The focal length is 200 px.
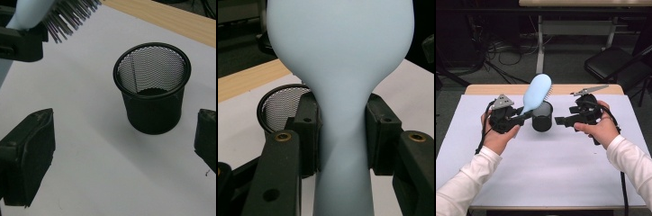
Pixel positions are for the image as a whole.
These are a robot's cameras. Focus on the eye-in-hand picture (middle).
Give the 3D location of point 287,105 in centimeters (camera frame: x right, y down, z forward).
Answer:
(-5.3, -0.3, 26.3)

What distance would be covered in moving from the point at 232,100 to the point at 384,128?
0.342 m

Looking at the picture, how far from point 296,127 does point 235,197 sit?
0.032 meters

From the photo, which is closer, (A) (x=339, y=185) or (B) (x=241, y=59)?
(A) (x=339, y=185)

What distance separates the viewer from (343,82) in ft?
0.308

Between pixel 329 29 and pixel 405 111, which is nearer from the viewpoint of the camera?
pixel 329 29

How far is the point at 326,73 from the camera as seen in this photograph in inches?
3.65

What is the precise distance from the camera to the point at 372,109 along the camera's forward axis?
93mm

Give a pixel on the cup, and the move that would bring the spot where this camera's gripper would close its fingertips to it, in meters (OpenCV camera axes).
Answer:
(282, 105), offset (-0.068, -0.009, 0.144)

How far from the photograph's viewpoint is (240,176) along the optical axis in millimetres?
68

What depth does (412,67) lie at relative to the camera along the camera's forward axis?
50.6 cm

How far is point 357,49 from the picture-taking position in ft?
0.284

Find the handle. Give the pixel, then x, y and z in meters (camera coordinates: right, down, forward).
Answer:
(342, 135), at (0.008, 0.013, 0.093)

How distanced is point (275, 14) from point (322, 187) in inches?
3.23

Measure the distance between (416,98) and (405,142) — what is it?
0.388 metres

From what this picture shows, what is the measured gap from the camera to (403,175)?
0.073 meters

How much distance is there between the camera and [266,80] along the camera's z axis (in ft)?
1.438

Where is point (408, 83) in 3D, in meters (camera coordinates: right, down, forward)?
(0.193, -0.058, 0.456)

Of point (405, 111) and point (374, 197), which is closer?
point (374, 197)
